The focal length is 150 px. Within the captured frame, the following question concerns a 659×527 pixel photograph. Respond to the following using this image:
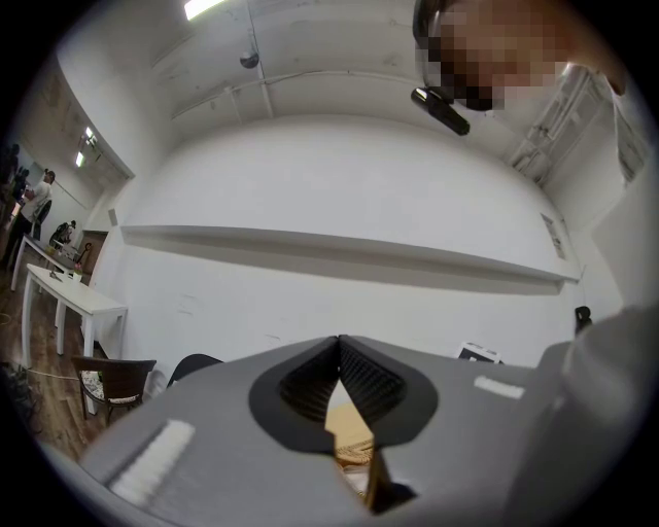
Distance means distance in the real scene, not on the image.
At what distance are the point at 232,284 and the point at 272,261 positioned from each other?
0.875 ft

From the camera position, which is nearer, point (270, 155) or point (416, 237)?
point (416, 237)

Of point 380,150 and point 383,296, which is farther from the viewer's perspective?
point 380,150

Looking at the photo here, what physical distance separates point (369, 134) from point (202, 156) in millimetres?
1630

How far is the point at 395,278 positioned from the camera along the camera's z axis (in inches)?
30.89

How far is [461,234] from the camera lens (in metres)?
0.705

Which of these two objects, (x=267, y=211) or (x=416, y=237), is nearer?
(x=416, y=237)

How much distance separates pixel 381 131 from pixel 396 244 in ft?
4.015

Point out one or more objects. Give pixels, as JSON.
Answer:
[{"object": "wicker box", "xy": [356, 454]}]

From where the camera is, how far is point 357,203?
2.546 ft

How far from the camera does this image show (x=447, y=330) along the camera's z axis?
66.8 cm

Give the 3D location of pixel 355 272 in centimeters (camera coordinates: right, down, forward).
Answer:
(12.4, 5.3, 80.2)

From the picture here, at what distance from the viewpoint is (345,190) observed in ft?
2.668

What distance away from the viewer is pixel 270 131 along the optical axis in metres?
1.180

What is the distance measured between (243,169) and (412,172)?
46.83 inches

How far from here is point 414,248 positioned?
0.696 metres

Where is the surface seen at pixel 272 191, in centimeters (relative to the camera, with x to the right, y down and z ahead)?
(-34.7, -40.9, 82.3)

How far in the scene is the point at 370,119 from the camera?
1.251 metres
